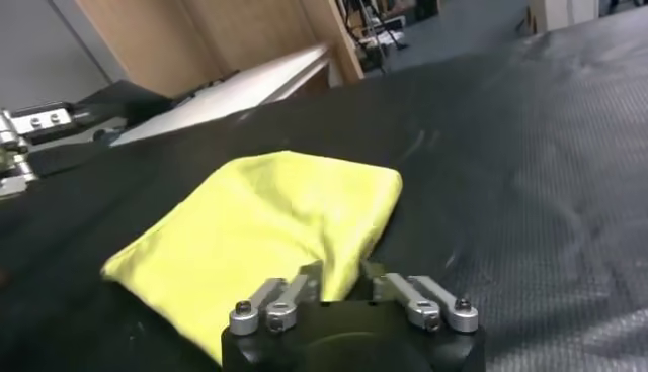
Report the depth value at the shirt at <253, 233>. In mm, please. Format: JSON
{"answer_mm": 290}
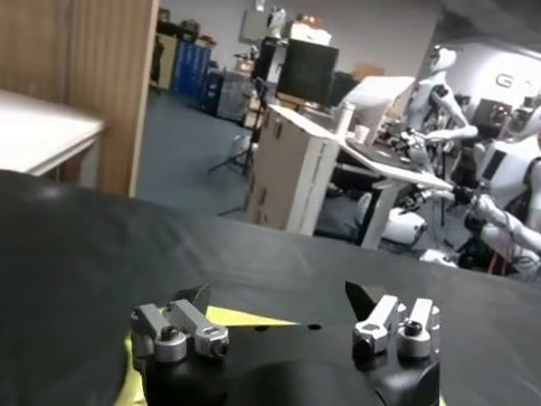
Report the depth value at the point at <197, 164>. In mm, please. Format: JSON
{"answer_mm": 3654}
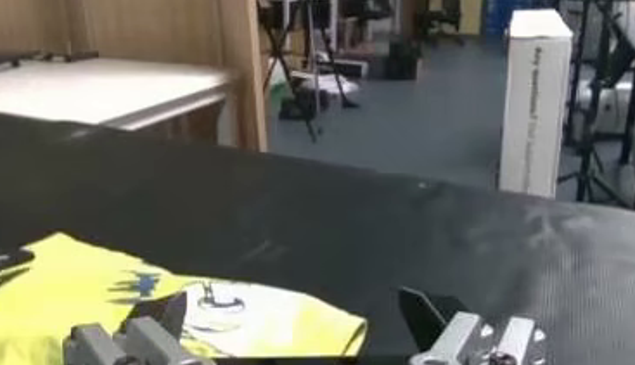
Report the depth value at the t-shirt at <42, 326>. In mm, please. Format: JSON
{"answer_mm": 351}
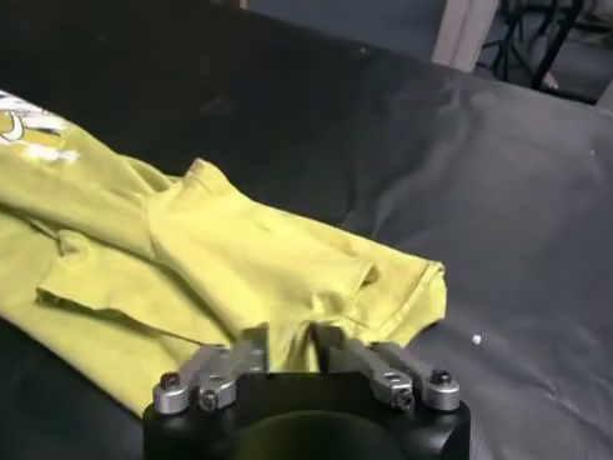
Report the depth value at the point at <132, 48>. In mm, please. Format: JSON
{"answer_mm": 519}
